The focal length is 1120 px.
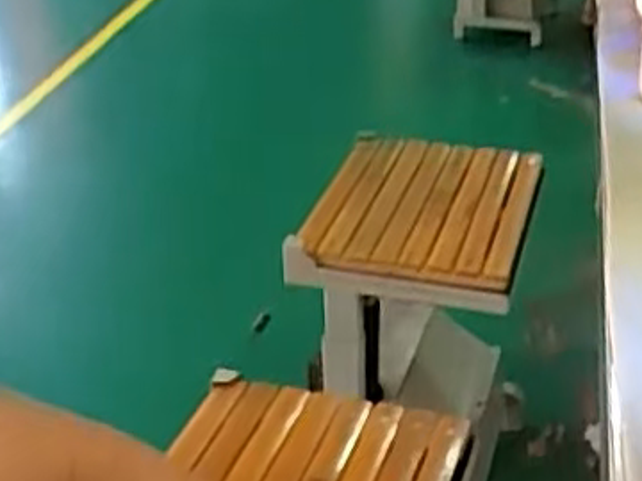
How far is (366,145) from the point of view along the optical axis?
1.707 m

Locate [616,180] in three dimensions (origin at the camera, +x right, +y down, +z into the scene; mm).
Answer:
(284, -58, 1057)

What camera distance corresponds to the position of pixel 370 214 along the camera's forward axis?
158.0cm

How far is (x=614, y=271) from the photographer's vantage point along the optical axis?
3.022ft

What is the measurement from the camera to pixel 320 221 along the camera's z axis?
5.094 feet

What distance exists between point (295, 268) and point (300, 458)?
13.48 inches

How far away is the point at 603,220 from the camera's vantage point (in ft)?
3.295

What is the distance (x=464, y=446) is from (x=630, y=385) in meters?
0.369

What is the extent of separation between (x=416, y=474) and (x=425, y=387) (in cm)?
60.4

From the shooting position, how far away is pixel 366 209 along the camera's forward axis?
1586mm

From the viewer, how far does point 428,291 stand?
1.420m

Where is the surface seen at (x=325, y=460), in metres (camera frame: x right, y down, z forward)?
(0.004, 0.217, 1.097)

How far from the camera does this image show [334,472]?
3.566 ft

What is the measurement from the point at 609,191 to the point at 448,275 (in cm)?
36.0

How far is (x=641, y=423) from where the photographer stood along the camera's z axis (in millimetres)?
714

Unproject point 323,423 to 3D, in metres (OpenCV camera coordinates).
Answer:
(0.003, 0.188, 1.147)

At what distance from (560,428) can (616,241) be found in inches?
38.97
